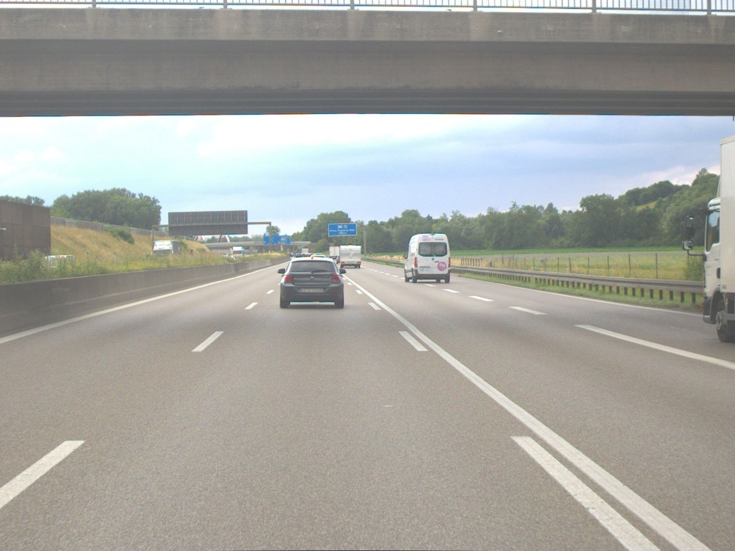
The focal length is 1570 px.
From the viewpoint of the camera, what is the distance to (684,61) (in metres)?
33.2

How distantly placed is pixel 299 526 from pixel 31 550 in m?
1.52

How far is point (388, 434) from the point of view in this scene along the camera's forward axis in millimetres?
13012

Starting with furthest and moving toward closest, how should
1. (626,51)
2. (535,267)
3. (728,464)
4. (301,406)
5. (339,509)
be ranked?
1. (535,267)
2. (626,51)
3. (301,406)
4. (728,464)
5. (339,509)

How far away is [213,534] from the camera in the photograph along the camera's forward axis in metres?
8.43

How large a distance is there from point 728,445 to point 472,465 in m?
2.39

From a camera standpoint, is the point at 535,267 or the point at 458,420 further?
the point at 535,267

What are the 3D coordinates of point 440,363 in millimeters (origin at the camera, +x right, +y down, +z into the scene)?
(996, 1194, 21523)

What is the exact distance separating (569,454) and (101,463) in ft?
11.4

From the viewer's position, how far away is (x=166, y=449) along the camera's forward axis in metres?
12.1

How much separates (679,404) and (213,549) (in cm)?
851

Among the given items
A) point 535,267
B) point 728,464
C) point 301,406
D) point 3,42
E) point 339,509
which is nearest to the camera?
point 339,509

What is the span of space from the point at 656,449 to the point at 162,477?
12.8 ft

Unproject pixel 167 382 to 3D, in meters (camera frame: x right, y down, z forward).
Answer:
(-2.36, 1.25, 18.50)

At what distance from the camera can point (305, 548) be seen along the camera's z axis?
26.4ft

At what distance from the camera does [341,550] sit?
7.98 metres

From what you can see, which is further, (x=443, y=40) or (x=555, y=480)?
(x=443, y=40)

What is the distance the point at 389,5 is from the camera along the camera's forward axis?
30.8 metres

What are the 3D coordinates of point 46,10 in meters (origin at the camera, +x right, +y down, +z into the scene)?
(-6.01, -4.92, 29.32)

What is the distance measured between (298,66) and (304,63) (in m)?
0.14

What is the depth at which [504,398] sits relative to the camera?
16453mm

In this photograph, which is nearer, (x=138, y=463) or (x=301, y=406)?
(x=138, y=463)

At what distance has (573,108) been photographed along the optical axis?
131ft
